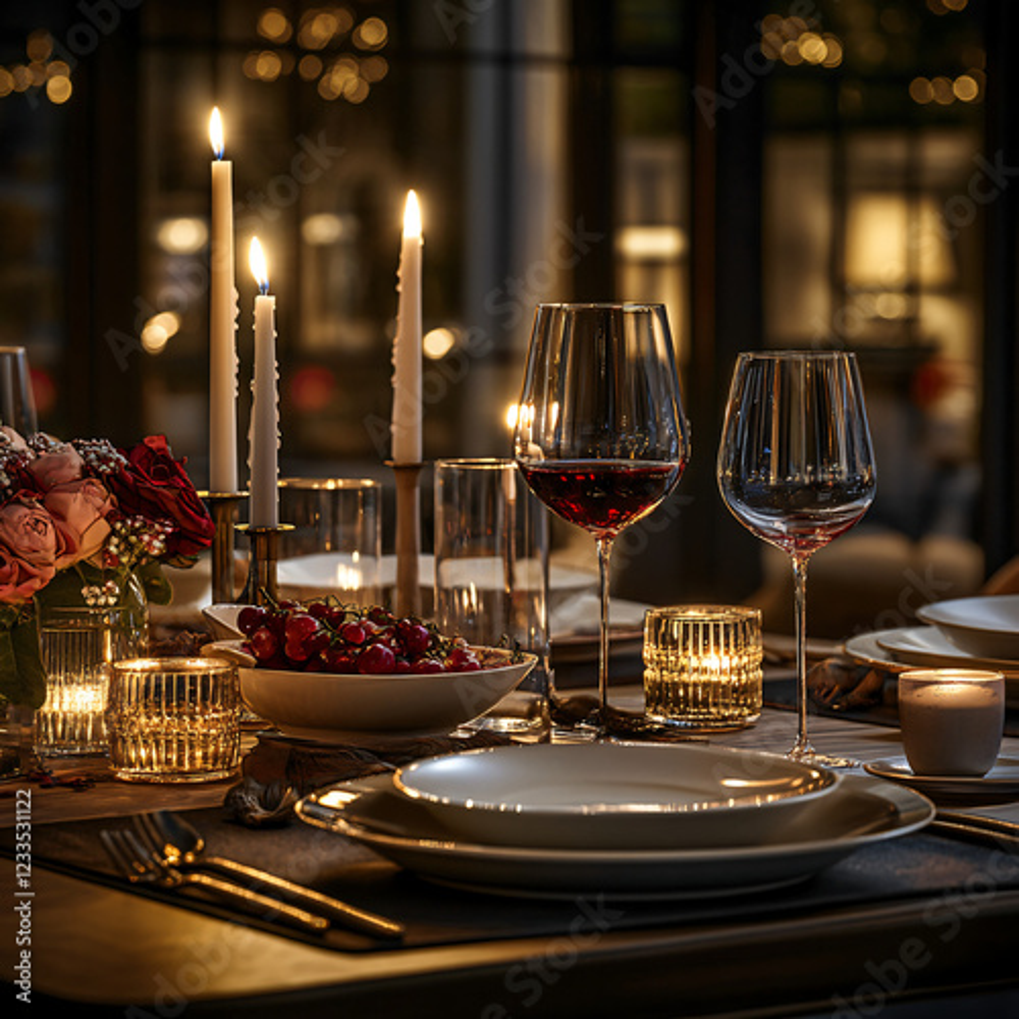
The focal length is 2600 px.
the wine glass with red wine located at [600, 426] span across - 9 cm
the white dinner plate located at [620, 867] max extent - 27 cm
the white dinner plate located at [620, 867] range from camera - 109 cm
